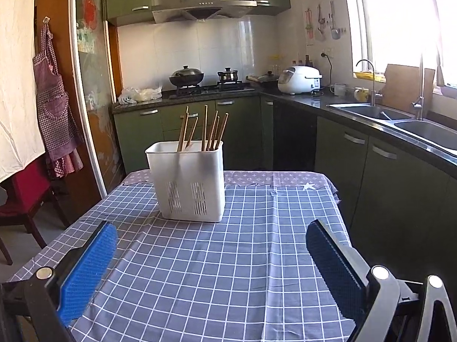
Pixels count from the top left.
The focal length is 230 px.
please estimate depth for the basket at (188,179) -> approximately 43.9 cm
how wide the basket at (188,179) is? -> approximately 14.2 cm
